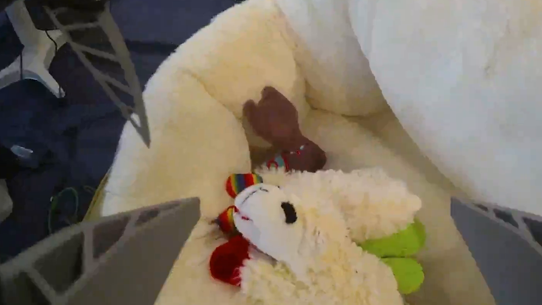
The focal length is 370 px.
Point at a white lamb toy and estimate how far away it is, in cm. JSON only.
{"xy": [307, 271], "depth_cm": 22.9}
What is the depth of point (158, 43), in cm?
150.8
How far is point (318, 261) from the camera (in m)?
0.229
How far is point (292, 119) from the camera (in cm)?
38.8
